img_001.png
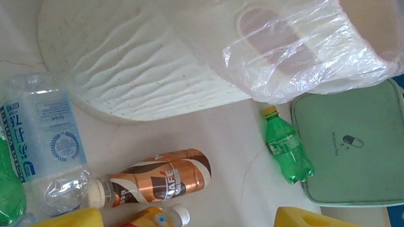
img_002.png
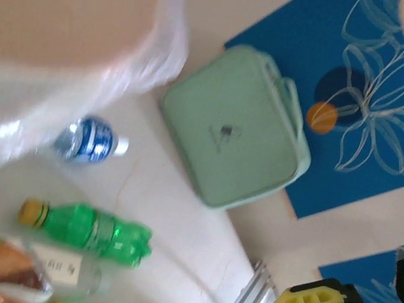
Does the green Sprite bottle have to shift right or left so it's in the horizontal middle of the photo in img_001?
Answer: left
